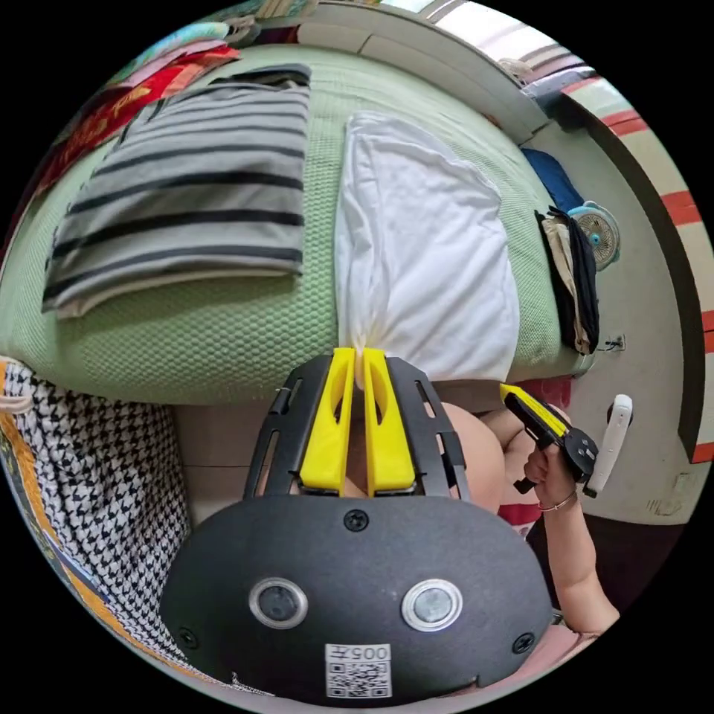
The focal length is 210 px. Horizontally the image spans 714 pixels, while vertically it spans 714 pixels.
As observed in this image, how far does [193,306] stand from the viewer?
0.458ft

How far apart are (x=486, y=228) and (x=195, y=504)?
1.033 meters

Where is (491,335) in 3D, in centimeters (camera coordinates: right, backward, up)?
(18.5, -25.7, 3.6)

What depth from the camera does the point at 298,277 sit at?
177 millimetres

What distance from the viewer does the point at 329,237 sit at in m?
0.186

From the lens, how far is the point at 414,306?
211 mm

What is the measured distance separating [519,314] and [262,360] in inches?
15.14

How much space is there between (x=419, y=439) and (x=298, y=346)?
0.142m

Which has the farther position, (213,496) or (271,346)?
(213,496)

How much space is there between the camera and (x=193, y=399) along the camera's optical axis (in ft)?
0.561

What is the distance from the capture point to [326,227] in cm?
18.3

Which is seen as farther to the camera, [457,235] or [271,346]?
[457,235]

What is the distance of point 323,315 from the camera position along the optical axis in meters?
0.189

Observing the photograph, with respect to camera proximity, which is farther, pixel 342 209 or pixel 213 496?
pixel 213 496

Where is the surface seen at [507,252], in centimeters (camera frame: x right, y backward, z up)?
(27.3, -29.7, 20.1)

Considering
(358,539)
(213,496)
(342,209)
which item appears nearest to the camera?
(358,539)

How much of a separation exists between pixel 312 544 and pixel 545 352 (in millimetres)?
529

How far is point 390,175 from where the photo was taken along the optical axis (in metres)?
0.205

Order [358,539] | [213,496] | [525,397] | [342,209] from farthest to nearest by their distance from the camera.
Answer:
[213,496] > [525,397] > [342,209] > [358,539]

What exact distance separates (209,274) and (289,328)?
84 mm

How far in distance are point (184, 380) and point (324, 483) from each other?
0.177m

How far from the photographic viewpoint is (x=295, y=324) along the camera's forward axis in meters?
0.180

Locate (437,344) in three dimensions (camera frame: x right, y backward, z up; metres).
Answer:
(0.088, -0.226, 0.019)
